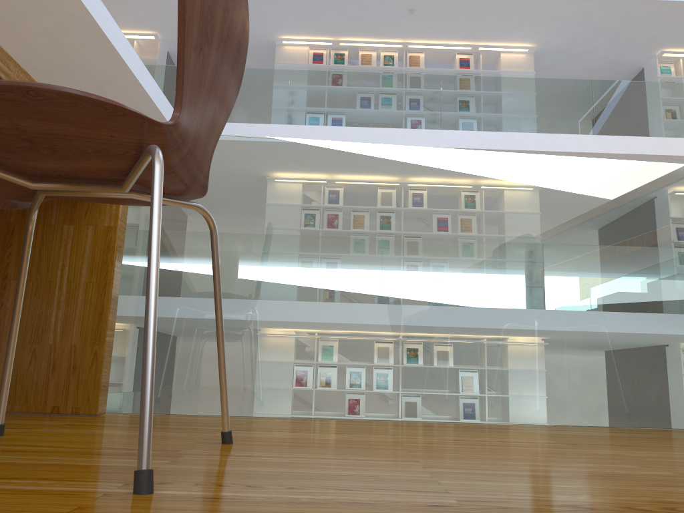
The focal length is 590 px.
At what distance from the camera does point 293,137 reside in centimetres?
685

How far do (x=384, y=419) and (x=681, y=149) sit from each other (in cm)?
675

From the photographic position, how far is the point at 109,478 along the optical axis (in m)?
0.59

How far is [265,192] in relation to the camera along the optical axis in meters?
1.64

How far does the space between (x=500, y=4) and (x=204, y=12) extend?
7582 mm

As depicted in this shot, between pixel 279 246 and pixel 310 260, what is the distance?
9 cm

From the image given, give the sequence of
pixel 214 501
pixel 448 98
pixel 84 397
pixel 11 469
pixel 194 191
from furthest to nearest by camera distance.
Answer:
pixel 448 98, pixel 84 397, pixel 194 191, pixel 11 469, pixel 214 501

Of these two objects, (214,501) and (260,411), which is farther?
(260,411)

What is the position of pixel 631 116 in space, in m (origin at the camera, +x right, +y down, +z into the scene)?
(3.45, -1.67, 7.05)

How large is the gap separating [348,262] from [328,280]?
0.25ft

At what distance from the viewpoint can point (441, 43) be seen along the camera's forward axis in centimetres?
826

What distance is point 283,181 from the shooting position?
165 centimetres

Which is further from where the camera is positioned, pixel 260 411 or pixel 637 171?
pixel 637 171

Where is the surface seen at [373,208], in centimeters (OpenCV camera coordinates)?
(9, -14, 166)

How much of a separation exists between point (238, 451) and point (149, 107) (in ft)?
19.5

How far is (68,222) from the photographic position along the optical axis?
147 cm

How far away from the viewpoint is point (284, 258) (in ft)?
5.27

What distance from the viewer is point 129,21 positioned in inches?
317

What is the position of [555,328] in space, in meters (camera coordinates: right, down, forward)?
(0.59, 0.20, 1.63)

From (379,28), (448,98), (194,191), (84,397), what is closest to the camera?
(194,191)

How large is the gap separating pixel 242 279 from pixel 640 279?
1119 millimetres

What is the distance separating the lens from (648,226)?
67.7 inches

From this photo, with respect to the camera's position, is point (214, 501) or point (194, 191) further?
point (194, 191)
